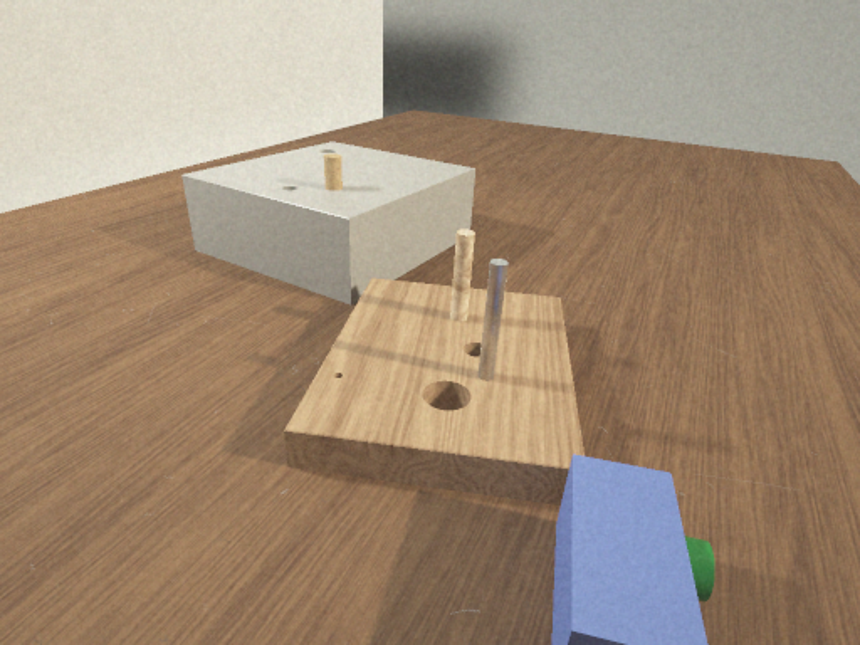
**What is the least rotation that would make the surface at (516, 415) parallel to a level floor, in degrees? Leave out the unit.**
0

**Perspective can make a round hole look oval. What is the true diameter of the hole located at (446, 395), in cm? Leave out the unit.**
2.1

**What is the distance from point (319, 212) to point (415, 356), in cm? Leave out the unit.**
12.2

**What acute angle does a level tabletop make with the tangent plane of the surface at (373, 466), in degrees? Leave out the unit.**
90

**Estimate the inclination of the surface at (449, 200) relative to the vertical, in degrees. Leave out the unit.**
0

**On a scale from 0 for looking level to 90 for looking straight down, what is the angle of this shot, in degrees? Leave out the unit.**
29

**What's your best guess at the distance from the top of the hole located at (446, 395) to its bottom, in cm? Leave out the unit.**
1.1

